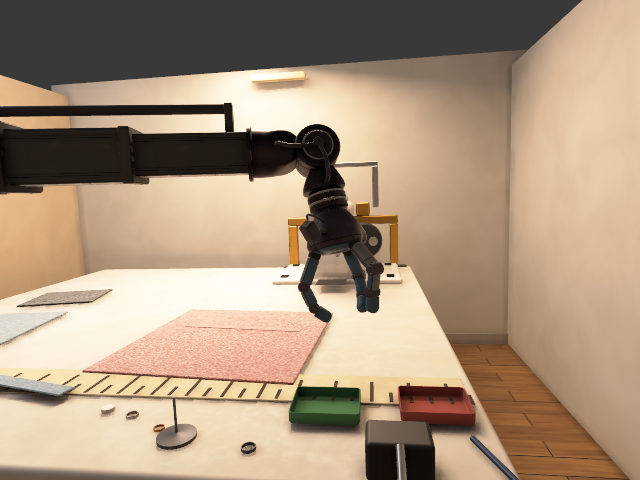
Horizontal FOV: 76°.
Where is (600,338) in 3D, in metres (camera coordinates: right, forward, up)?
(1.345, 1.955, -0.472)

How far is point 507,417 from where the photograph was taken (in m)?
2.266

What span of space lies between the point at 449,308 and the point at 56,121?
3.646 metres

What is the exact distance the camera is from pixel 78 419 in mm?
1036

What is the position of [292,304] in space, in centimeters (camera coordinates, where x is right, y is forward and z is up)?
(-13.9, 205.8, -32.5)

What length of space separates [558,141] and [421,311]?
136.8cm

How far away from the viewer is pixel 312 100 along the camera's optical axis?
3.311 m

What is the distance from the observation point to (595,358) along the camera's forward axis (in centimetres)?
200.3

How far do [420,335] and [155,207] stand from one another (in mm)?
2810

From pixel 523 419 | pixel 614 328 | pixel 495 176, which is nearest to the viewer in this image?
pixel 614 328

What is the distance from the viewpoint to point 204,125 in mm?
3446

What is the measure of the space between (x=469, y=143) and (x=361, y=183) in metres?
0.894

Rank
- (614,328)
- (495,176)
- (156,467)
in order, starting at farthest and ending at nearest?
(495,176) > (614,328) > (156,467)

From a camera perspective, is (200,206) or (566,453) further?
(200,206)

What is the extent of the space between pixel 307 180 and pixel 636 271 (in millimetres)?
1715

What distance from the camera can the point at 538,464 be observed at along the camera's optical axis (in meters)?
1.874

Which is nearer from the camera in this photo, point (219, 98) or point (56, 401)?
point (56, 401)

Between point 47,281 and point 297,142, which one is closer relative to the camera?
point 297,142

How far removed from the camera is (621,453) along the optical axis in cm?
180.5

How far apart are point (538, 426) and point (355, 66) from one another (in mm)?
2745

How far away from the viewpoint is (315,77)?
3.287 metres

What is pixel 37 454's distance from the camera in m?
0.897

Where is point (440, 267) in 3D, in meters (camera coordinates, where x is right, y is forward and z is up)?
(0.985, 3.335, -0.225)
